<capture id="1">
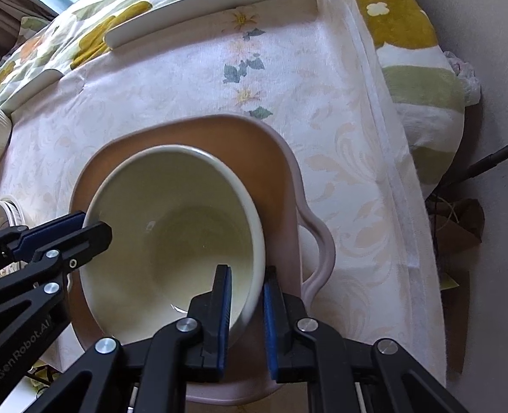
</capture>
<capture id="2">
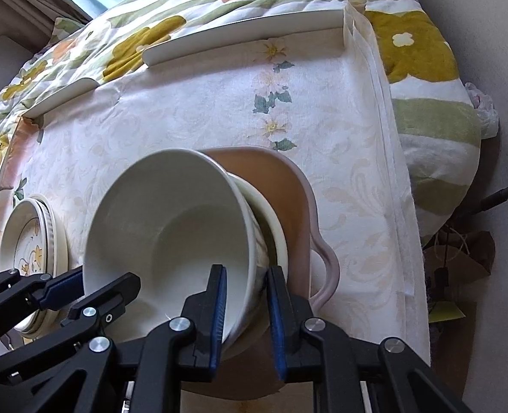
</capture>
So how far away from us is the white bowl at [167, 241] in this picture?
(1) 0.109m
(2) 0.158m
2
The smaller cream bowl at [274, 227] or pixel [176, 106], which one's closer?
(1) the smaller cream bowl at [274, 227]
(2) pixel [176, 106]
1
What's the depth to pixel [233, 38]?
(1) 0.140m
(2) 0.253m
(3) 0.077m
2
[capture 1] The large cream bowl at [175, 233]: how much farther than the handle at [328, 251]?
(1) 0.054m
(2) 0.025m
1
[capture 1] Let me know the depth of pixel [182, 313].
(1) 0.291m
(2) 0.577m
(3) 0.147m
3
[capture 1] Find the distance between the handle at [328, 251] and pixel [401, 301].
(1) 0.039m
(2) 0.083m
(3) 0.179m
2
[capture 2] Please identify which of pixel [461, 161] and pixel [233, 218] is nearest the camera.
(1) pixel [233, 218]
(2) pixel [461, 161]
1
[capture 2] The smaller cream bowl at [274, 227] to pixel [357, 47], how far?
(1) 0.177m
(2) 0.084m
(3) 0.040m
1
